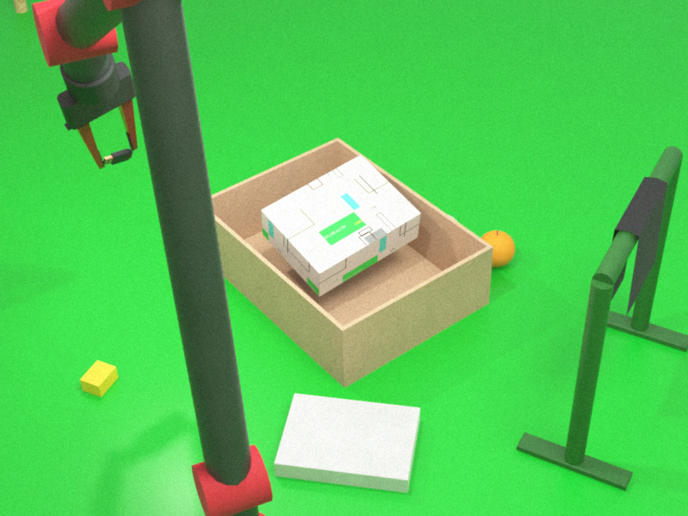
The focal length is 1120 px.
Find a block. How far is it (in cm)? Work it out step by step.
Position in the image: (99, 378)
Endpoints: (87, 391), (110, 365)
Size in pixels = √((110 − 87)² + (391 − 365)²) = 35 px
Real size ≈ 5.2 cm
Distance = focal length × real size / size in pixels = 1120 × 5.2 / 35 = 166.4 cm
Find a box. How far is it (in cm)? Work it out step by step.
Position in the image: (340, 224)
Endpoints: (284, 257), (395, 189)
Size in pixels = √((395 − 284)² + (257 − 189)²) = 130 px
Real size ≈ 21.4 cm
Distance = focal length × real size / size in pixels = 1120 × 21.4 / 130 = 184.4 cm
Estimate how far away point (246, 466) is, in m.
1.354
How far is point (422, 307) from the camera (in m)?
1.729
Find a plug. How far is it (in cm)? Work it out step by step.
Position in the image: (118, 157)
Endpoints: (103, 161), (132, 152)
Size in pixels = √((132 − 103)² + (161 − 152)²) = 30 px
Real size ≈ 4.3 cm
Distance = focal length × real size / size in pixels = 1120 × 4.3 / 30 = 160.5 cm
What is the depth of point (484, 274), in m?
1.792
